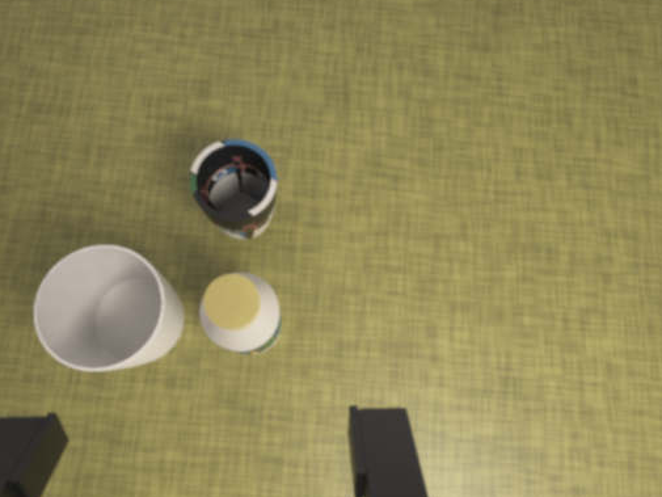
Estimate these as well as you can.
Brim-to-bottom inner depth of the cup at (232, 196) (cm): 7.2
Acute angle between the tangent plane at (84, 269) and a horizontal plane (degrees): 87
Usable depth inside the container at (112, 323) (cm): 7.7
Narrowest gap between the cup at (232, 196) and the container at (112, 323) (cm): 5.2
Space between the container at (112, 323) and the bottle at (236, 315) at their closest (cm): 2.6
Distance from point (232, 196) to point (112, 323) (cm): 14.6
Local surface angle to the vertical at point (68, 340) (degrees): 3
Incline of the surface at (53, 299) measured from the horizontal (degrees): 88
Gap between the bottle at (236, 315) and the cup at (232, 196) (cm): 4.2
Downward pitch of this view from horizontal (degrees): 74
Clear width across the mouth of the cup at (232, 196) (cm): 5.3
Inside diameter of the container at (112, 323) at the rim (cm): 7.9
